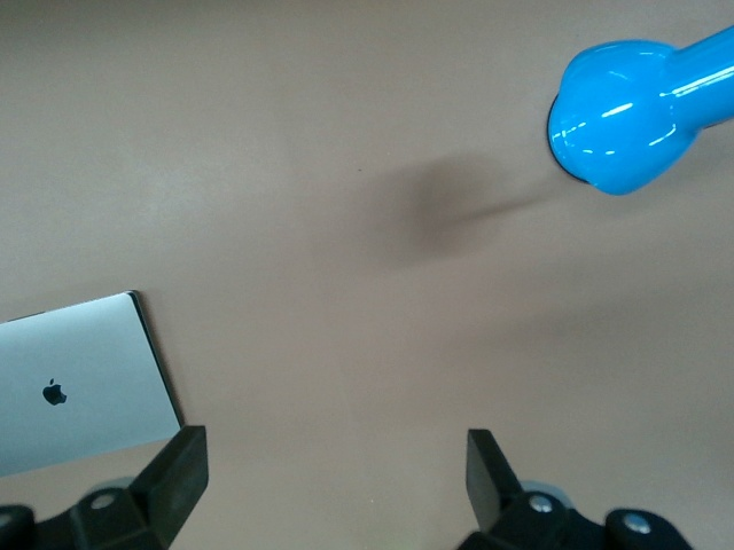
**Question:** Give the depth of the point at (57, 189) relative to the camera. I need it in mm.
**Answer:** 571

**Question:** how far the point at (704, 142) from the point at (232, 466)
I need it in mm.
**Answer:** 766

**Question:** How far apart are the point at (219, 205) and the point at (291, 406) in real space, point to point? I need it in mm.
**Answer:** 288

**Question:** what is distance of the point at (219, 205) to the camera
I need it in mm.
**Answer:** 574

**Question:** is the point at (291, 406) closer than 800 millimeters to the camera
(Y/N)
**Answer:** Y

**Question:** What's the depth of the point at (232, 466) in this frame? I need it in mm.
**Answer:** 629

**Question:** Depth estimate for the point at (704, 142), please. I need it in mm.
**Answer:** 559

